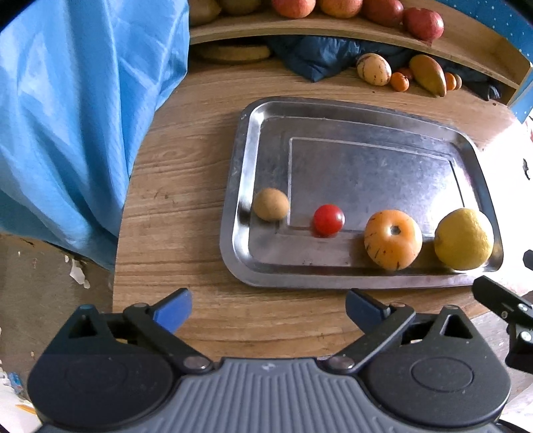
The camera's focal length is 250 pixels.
- is the red cherry tomato thinner than 13 millimetres across
Reply YES or NO.
- NO
- Measure the yellow lemon at (463, 238) to the orange persimmon-like fruit at (393, 239), straight line.
- 69 millimetres
- How wide does the small brown fruit at (270, 208) measure?
- 31 millimetres
- In the actual world, the red cherry tomato at (328, 220) is how far from the metal tray at (350, 110)?
- 147 millimetres
